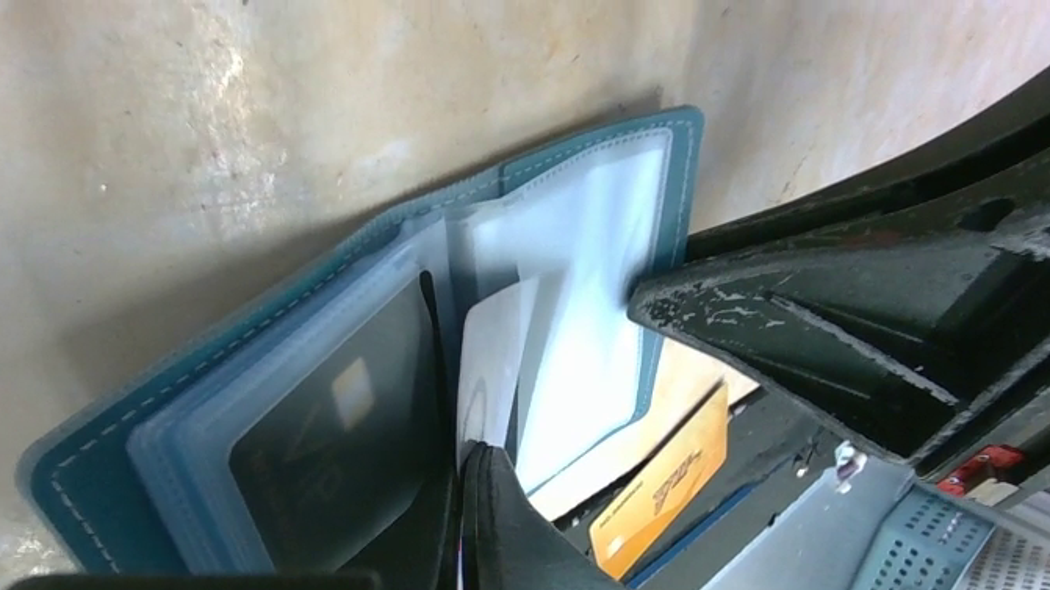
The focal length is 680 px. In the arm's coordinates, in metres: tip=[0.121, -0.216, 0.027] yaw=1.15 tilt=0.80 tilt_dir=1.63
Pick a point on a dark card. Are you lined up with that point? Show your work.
Dark card: at (338, 431)
Going straight down, the gripper lands at: (424, 430)
Offset right in the image ≈ -0.034 m
Offset up in the image ≈ 0.027 m
Image right, in the arm's axes = (cos(yaw), sin(yaw)) = (cos(1.15), sin(1.15)) = (0.408, 0.913)
Image up, in the arm's axes = (-sin(yaw), cos(yaw)) = (-0.913, 0.408)
Move = offset right * image right + offset up * image up = -0.034 * (0.408, 0.913) + 0.027 * (-0.913, 0.408) = (-0.039, -0.020) m
Goal = tip + move = (0.121, -0.216) + (-0.039, -0.020) = (0.082, -0.236) m
Length of the move = sqrt((-0.039)^2 + (-0.020)^2) = 0.044 m
Lined up (within 0.02 m)? 0.044 >= 0.02, so no
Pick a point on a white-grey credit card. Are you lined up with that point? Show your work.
White-grey credit card: at (495, 357)
Going straight down, the gripper lands at: (424, 430)
Offset right in the image ≈ 0.012 m
Offset up in the image ≈ 0.020 m
Image right, in the arm's axes = (cos(yaw), sin(yaw)) = (cos(1.15), sin(1.15)) = (0.408, 0.913)
Image up, in the arm's axes = (-sin(yaw), cos(yaw)) = (-0.913, 0.408)
Move = offset right * image right + offset up * image up = 0.012 * (0.408, 0.913) + 0.020 * (-0.913, 0.408) = (-0.013, 0.019) m
Goal = tip + move = (0.121, -0.216) + (-0.013, 0.019) = (0.108, -0.197) m
Length of the move = sqrt((-0.013)^2 + 0.019^2) = 0.023 m
Lined up (within 0.02 m)? 0.023 >= 0.02, so no
